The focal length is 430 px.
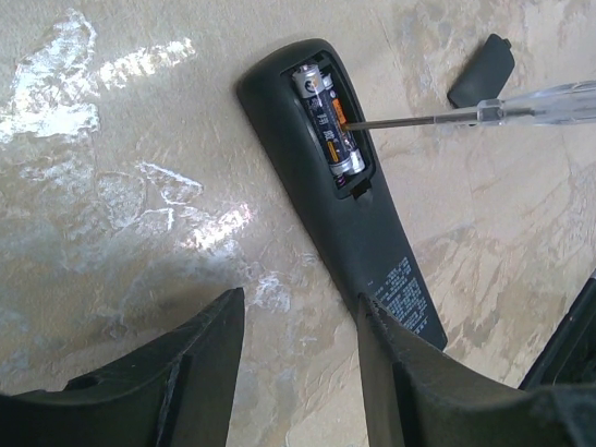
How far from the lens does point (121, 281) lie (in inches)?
5.96

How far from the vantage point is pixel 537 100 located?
0.123 m

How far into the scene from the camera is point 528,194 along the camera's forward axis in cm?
31.4

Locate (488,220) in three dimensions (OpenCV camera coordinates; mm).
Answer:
(131, -2, 284)

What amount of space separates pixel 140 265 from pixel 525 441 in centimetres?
14.1

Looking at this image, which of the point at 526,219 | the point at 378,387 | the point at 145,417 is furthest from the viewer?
the point at 526,219

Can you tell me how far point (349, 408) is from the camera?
0.220 metres

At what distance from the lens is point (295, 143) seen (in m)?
0.172

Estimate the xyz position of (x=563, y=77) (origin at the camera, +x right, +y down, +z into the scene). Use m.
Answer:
(0.216, -0.119, 0.333)

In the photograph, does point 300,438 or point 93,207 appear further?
point 300,438

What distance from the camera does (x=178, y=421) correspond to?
0.259 ft

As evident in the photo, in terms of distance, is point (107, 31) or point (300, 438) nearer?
point (107, 31)

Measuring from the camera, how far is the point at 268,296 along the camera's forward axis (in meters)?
0.186

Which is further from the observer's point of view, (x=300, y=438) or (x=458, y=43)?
(x=458, y=43)

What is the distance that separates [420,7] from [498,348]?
0.240 m

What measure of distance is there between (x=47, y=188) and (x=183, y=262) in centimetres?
5.1

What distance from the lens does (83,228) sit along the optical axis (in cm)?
14.3

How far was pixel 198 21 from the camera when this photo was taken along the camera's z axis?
0.525 feet

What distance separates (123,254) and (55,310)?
2.7 centimetres

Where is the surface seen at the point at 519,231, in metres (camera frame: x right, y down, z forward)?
(0.167, 0.006, 0.310)

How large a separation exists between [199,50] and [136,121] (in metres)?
0.036

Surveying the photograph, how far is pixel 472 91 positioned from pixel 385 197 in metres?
0.104

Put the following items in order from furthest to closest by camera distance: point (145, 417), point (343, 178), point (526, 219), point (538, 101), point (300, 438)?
point (526, 219)
point (300, 438)
point (343, 178)
point (538, 101)
point (145, 417)
